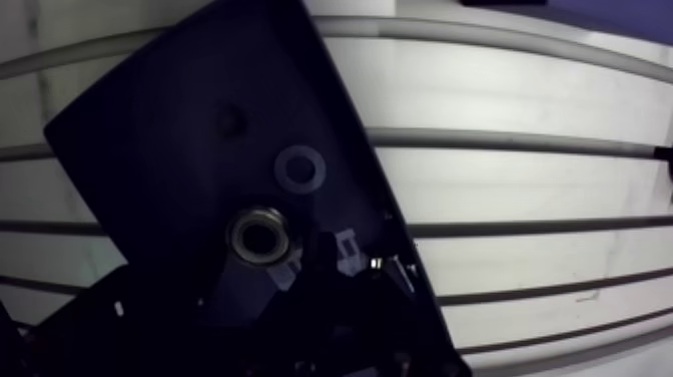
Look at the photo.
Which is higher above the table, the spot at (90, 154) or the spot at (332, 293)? the spot at (332, 293)
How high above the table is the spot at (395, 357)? 103 mm
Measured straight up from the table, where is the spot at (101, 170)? 18 mm
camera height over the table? 167 mm
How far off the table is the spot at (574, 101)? 0 mm
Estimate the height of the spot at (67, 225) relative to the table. 0 mm
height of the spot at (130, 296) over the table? 75 mm
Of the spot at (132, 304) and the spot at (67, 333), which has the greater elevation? the spot at (67, 333)
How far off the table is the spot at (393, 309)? 82 mm
